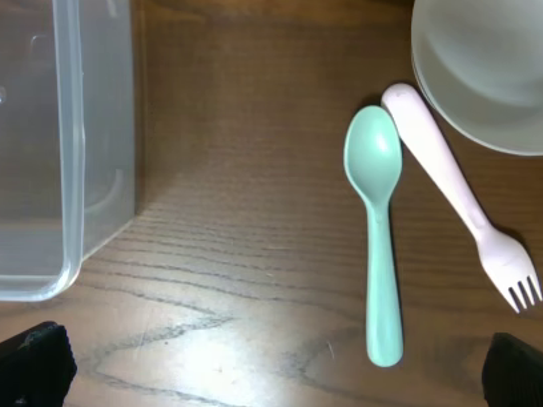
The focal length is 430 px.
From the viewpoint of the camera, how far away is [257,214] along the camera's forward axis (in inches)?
10.51

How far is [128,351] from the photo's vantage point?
287 mm

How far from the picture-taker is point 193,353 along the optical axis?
28.4cm

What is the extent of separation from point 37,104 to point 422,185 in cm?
23.9

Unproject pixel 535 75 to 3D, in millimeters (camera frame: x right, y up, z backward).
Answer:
(150, 73, -243)

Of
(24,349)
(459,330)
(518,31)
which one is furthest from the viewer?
(459,330)

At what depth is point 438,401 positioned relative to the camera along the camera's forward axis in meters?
0.28

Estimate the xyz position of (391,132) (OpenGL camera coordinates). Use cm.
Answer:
(6.9, 4.1, -24.9)

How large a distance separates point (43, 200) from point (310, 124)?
0.17 metres

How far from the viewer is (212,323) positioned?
0.919ft

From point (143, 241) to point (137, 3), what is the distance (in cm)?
14.3

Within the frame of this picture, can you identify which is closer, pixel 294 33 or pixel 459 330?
pixel 294 33

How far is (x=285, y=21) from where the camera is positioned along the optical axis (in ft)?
0.81

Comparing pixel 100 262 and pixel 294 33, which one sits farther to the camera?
pixel 100 262

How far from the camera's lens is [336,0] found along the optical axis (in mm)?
245

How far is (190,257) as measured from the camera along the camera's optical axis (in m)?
0.27

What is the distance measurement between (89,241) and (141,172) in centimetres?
5.7

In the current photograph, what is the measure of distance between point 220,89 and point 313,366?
0.18 m

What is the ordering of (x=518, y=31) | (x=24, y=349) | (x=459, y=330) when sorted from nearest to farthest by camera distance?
(x=24, y=349), (x=518, y=31), (x=459, y=330)

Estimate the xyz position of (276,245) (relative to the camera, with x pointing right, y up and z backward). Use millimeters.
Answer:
(3, -26, -269)

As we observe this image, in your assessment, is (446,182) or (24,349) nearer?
(24,349)

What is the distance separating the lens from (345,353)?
0.28 metres

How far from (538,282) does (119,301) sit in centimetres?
26.3
